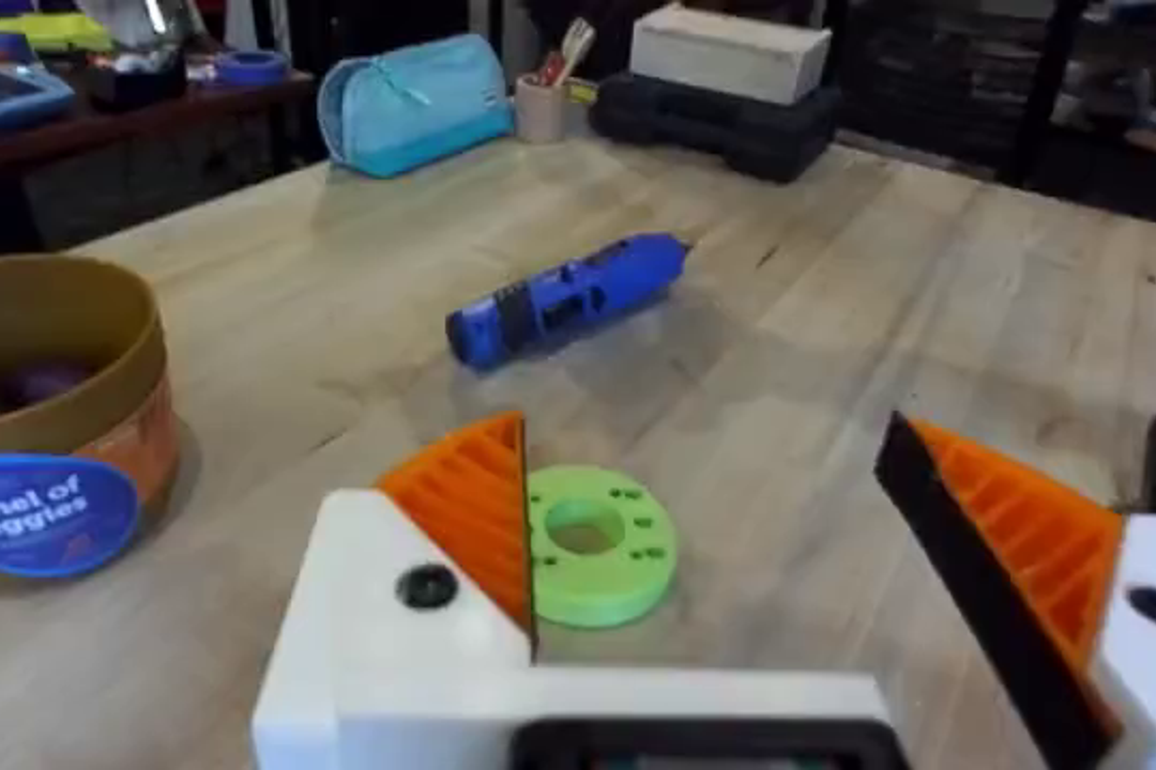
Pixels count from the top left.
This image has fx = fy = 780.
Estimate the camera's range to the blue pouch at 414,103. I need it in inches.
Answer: About 30.2 inches
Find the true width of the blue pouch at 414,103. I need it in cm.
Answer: About 10.9 centimeters
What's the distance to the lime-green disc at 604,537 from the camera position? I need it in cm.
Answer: About 39.3 centimeters
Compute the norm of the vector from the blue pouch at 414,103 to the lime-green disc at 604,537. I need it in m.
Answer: About 0.538 meters
